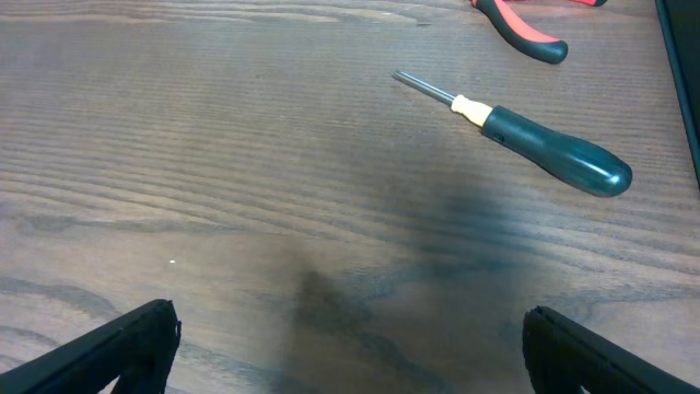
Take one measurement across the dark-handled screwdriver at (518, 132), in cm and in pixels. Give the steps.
Actual size ~ 15.0 cm
Edge pixels: (397, 71), (628, 187)
Apparent size = sqrt((628 - 397)**2 + (187 - 71)**2) = 258 px
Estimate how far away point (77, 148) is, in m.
0.25
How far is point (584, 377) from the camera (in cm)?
7.1
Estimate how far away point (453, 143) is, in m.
0.21
